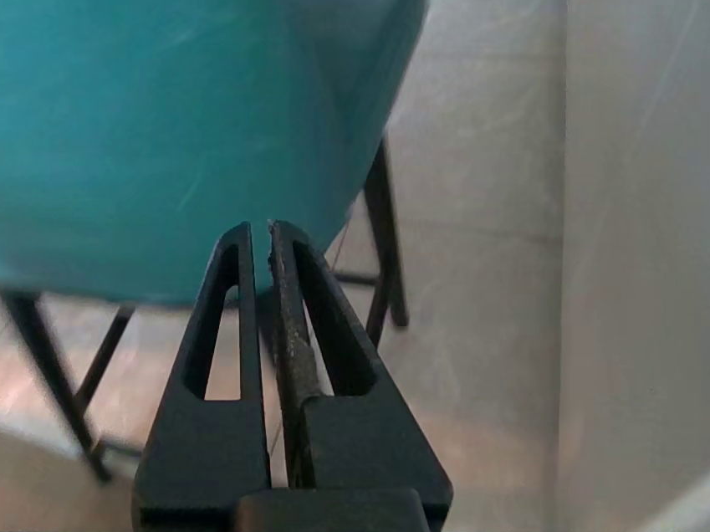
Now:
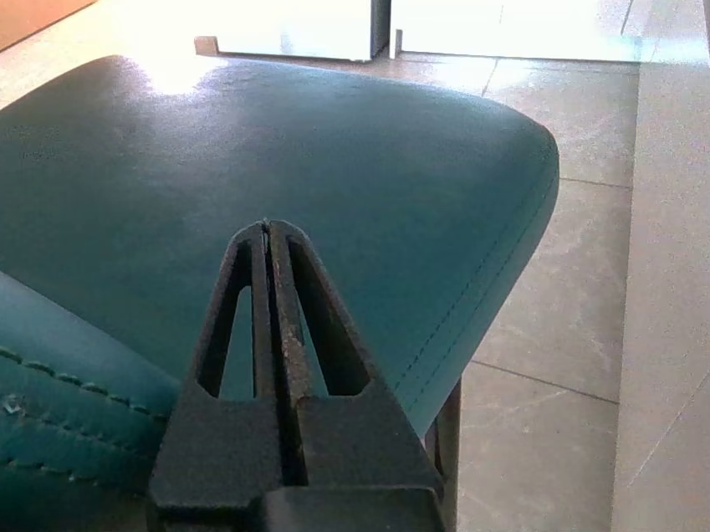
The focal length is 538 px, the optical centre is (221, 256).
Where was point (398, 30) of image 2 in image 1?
out of view
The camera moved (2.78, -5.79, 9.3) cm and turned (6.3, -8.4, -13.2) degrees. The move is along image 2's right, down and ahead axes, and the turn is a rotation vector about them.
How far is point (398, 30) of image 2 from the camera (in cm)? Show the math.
Same point in image 1: out of view, so can't triangulate
Estimated depth ≈ 176.6 cm
